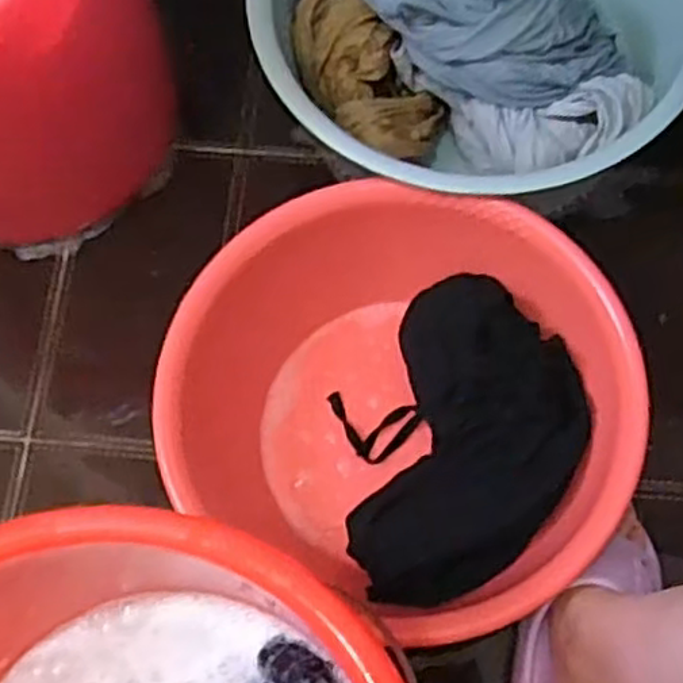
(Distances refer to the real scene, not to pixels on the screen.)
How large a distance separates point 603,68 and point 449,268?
0.23 meters

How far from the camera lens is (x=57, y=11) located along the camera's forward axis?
0.64 metres

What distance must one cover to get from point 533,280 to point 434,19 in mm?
223

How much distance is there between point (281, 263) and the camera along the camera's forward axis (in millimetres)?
716

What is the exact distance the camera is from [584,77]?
76.7 cm

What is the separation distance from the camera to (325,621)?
1.465 ft

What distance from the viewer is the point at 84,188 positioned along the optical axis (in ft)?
2.81

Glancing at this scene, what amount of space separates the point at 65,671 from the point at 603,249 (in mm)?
615

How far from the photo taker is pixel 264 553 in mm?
461

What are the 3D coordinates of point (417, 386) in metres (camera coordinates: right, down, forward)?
(0.065, 0.038, 0.752)

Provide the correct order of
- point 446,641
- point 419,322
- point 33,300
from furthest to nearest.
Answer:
point 33,300
point 419,322
point 446,641

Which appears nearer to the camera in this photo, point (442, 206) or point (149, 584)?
point (149, 584)

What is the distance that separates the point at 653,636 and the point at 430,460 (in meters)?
0.25

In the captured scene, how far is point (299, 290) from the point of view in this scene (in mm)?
740

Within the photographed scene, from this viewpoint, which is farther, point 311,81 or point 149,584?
point 311,81

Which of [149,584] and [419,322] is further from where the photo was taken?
[419,322]

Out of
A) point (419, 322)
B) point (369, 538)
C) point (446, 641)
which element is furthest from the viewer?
point (419, 322)

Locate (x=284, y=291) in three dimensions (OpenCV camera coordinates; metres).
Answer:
(-0.045, -0.039, 0.731)

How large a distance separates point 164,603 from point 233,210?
1.428ft

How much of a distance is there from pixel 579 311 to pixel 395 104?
0.25 meters

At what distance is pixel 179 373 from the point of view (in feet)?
2.27

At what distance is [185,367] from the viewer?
0.69m

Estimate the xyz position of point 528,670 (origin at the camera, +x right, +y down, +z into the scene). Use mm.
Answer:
(140, 246, 647)
